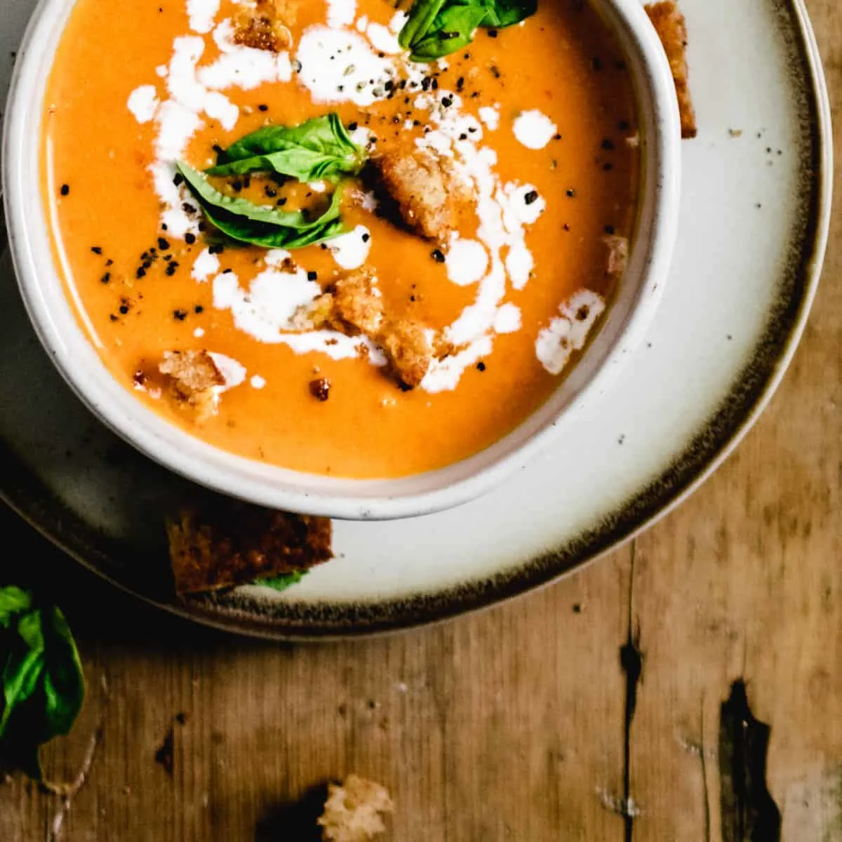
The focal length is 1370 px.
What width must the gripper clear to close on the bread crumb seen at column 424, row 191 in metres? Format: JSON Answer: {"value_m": 0.013}
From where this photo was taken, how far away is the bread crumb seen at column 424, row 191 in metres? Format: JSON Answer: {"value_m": 0.282}
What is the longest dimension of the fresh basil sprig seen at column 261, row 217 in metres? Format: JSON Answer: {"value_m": 0.036}
